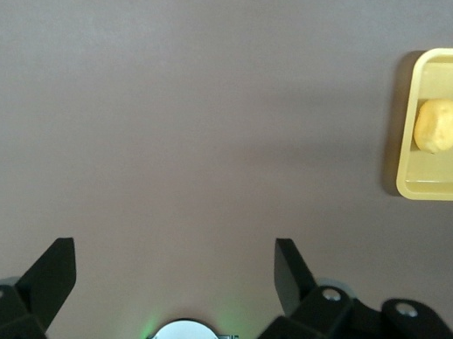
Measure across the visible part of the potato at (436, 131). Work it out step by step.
Physical size ≈ 9.1 cm
Edges: (431, 153), (444, 99)
Apparent size = √((444 − 431)² + (153 − 99)²) = 56 px
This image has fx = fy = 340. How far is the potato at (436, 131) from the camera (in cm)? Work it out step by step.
Depth = focal length × physical size / apparent size = 340 × 9.1 / 56 = 55.2 cm
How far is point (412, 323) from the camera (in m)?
0.090
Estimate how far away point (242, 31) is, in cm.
56.4
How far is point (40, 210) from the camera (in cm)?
65.9
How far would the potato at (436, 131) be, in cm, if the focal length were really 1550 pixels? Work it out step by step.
Depth = focal length × physical size / apparent size = 1550 × 9.1 / 56 = 251.9 cm
